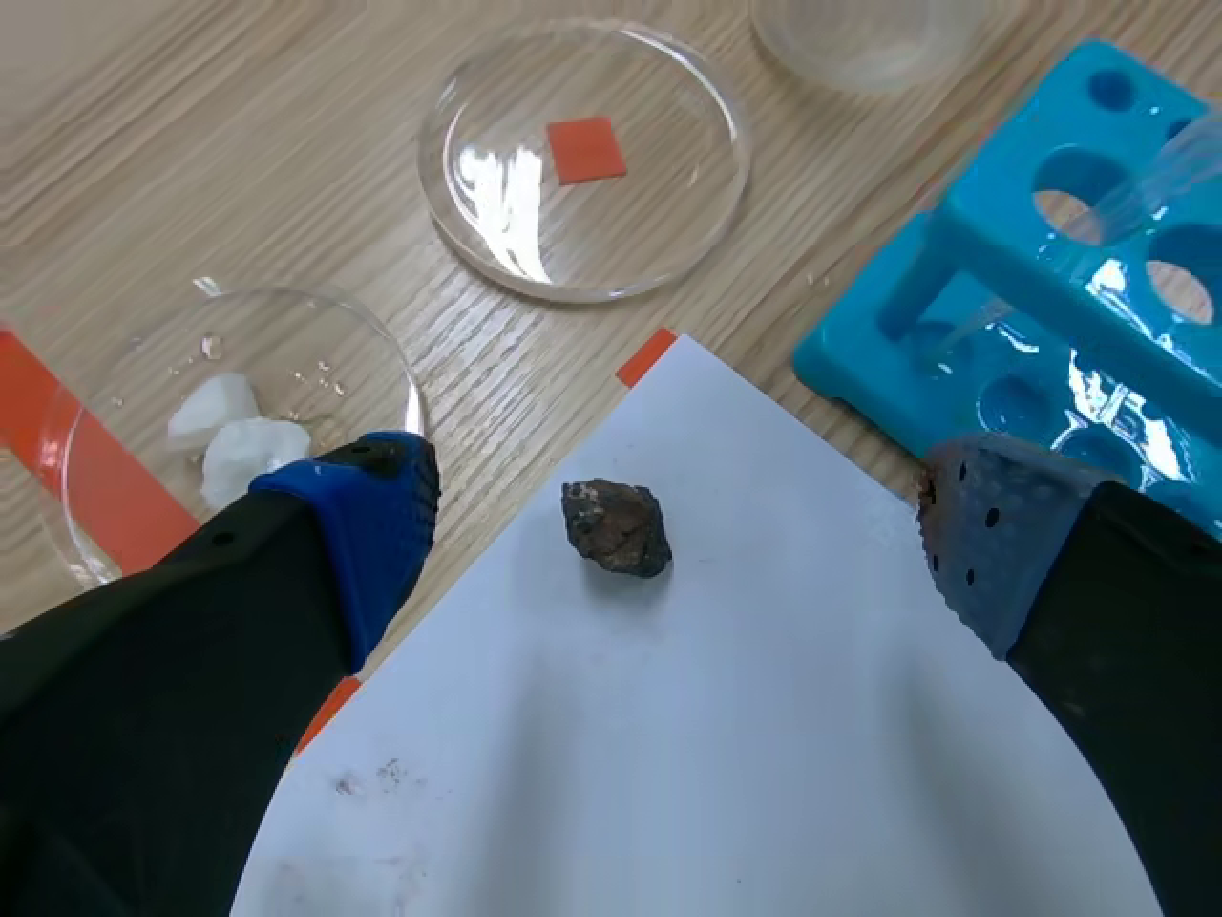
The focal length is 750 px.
Q: width check, the red tag vs 4 centimeters: is it wider
A: nope
Q: width check, the small dark brown mineral vs 4.8 centimeters: is it wider
A: nope
Q: Can you tell how far the white paper sheet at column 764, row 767 is from the camera, in cm?
A: about 16.6 centimeters
